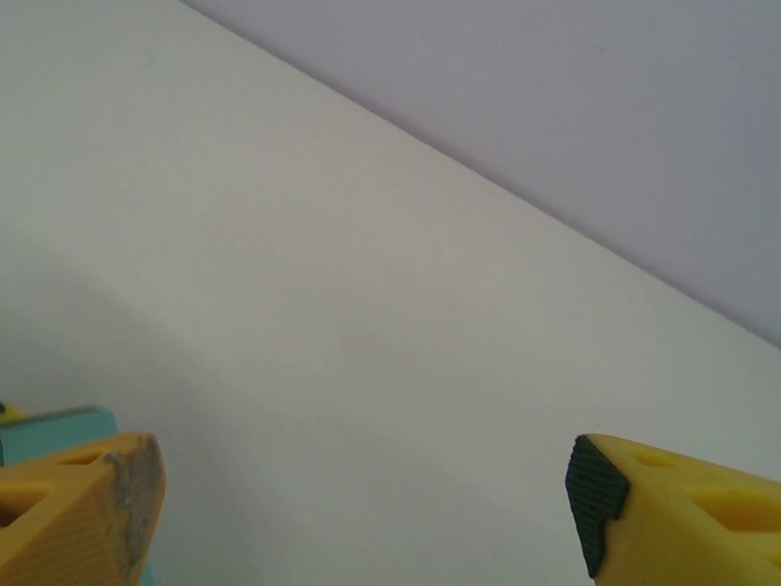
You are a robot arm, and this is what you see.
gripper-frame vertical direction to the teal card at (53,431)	down
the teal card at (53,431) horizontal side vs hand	left
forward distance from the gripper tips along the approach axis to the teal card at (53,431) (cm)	7.8
